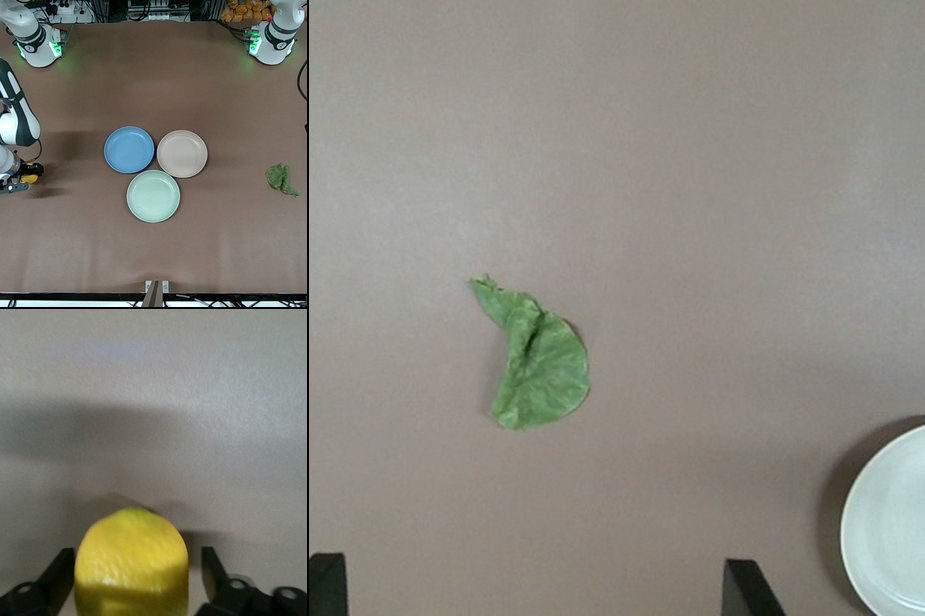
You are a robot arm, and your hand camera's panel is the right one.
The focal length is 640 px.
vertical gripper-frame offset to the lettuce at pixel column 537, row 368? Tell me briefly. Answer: A correction of 1.0 centimeters up.
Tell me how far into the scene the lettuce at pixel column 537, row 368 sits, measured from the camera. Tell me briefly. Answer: It's about 56.7 centimeters away.
